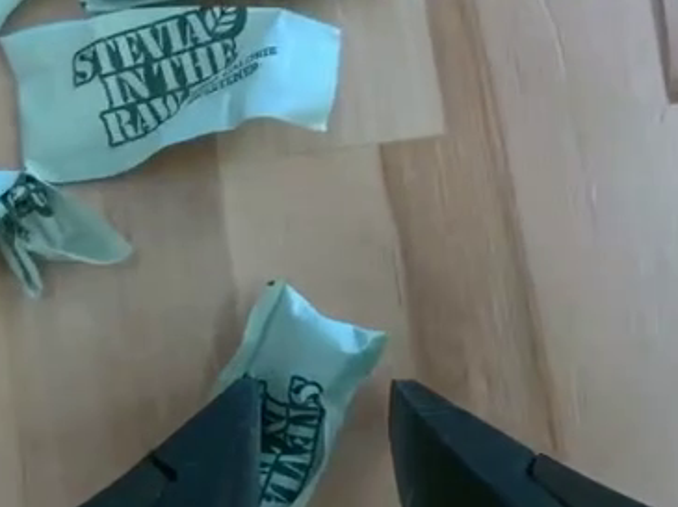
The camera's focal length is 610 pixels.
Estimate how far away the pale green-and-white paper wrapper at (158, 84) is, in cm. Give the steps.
Real size ≈ 6.0 cm
Edge pixels: (19, 111), (338, 51)
Size in pixels = √((338 - 19)² + (111 - 51)²) = 325 px
Depth = focal length · real size / size in pixels = 610 · 6.0 / 325 = 11.3 cm
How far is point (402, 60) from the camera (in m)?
0.114
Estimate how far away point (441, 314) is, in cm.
11.2
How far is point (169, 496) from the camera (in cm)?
6.5
